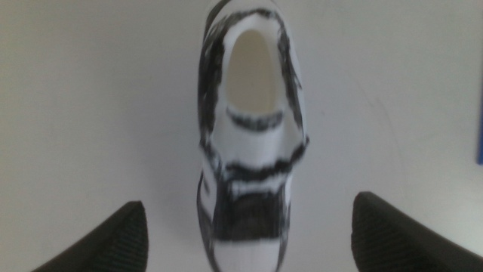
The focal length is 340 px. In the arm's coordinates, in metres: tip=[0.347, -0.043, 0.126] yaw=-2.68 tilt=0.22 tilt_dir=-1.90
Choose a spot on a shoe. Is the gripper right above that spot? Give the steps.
Shoe: at (249, 151)
Where the gripper would land: (234, 181)
Gap right in the picture ≈ 0.007 m
Gap up in the picture ≈ 0.014 m
Picture right, in the arm's axes = (cos(yaw), sin(yaw)) = (cos(-2.68), sin(-2.68)) = (-0.895, -0.445)
Picture up, in the arm's axes = (-sin(yaw), cos(yaw)) = (0.445, -0.895)
Move = gap right × picture right + gap up × picture up = 0.007 × (-0.895, -0.445) + 0.014 × (0.445, -0.895) = (0.000, -0.016) m
Target = tip + move = (0.347, -0.043) + (0.000, -0.016) = (0.347, -0.059) m
Distance to move = √(0.000² + (-0.016)²) = 0.016 m
Lined up (within 0.02 m)? 0.016 < 0.02, so yes
